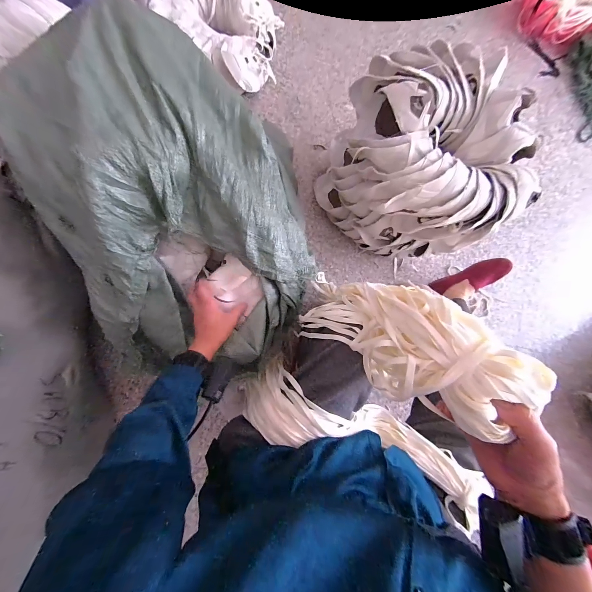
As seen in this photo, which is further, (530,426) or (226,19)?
(226,19)

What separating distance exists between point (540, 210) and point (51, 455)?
1682 millimetres

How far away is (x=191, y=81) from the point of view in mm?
453

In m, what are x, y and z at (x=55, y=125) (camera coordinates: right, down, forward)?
(-0.350, -0.249, 0.362)

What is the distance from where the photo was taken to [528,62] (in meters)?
1.01

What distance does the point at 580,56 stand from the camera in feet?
3.44

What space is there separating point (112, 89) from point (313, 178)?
618 millimetres

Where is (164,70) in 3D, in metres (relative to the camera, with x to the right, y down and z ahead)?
(-0.220, -0.377, 0.415)

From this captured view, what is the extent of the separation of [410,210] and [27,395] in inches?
37.20

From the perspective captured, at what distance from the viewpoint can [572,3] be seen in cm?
92.2

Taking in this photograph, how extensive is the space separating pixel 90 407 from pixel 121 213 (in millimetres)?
495

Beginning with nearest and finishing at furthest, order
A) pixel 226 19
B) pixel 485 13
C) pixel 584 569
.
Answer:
pixel 584 569 < pixel 226 19 < pixel 485 13

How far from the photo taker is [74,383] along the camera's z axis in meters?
0.59

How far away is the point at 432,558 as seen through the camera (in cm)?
22.1

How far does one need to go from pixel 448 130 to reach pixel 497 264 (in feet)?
1.34

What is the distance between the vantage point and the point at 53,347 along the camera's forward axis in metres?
0.58

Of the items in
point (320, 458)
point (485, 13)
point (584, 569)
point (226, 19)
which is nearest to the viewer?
point (584, 569)

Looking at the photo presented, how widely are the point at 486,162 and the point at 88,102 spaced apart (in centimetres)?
76.6

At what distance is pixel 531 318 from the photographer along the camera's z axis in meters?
0.90

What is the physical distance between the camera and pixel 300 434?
379mm

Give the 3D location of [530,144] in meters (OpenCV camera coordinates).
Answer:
(0.501, -0.322, 0.530)

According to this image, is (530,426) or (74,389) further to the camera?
(74,389)

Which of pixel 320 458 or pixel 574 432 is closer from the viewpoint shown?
pixel 320 458
